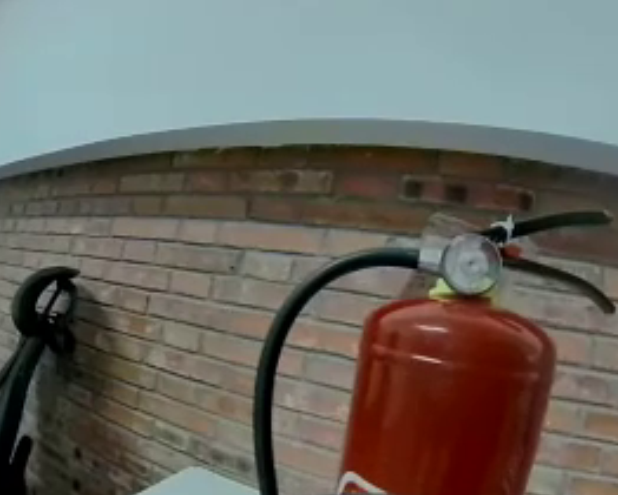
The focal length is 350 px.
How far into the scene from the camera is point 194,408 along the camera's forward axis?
0.705 meters

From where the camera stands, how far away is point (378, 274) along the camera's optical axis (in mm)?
621

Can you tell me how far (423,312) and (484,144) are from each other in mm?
430

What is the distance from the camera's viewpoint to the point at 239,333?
2.293ft

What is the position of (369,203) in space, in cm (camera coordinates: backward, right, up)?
(-65.5, 10.9, 8.2)

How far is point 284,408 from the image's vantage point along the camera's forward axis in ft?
2.071

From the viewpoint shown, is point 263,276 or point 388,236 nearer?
point 388,236

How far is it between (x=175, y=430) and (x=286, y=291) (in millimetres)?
416

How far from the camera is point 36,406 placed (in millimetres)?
934

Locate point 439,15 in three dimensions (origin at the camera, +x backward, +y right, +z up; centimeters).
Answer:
(-51.3, 19.6, 37.5)

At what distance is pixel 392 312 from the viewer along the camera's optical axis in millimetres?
209

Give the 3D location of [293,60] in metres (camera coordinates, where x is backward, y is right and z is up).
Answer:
(-0.595, -0.029, 0.321)

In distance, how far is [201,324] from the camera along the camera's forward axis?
73.7 cm

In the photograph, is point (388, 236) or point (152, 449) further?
point (152, 449)

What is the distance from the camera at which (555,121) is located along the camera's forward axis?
42.6 centimetres

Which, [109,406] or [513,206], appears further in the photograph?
[109,406]

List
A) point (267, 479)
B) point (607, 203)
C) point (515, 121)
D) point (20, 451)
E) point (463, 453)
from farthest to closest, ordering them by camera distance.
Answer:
point (20, 451)
point (607, 203)
point (515, 121)
point (267, 479)
point (463, 453)

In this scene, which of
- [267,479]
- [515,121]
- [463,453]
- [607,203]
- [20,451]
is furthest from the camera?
[20,451]

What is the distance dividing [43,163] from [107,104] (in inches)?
15.26

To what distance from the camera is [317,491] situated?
22.51 inches

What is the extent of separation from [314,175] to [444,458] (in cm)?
60.9

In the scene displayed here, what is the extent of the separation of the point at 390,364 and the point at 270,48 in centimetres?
61.5

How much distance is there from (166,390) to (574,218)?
813mm
